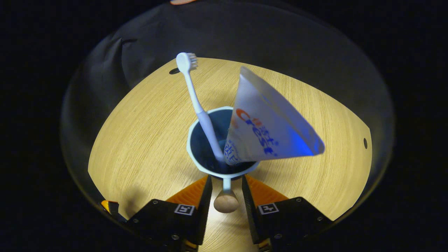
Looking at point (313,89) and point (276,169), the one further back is point (313,89).
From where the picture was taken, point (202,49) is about 34.8 centimetres away.
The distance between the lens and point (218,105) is 28.8 centimetres.
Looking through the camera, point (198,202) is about 7.6 centimetres away.
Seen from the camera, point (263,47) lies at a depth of 25.0 centimetres.
